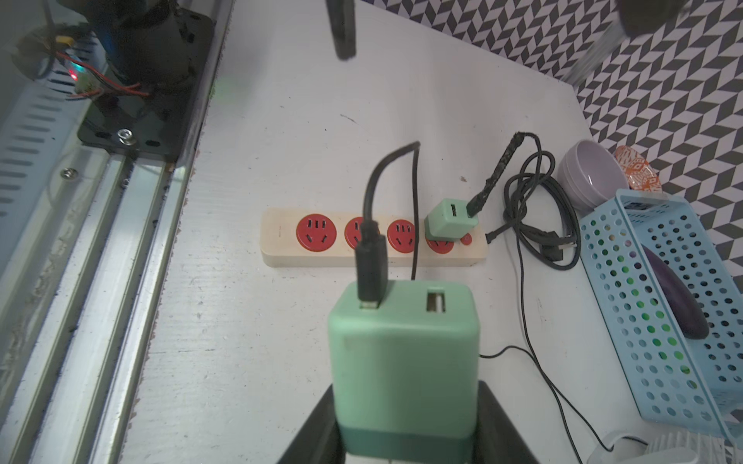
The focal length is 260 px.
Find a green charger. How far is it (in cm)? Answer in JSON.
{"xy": [404, 353], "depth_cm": 6.5}
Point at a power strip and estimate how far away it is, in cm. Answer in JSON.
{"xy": [342, 257], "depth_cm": 25.8}
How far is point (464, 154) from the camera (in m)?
0.419
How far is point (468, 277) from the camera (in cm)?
33.2
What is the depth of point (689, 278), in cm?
41.5
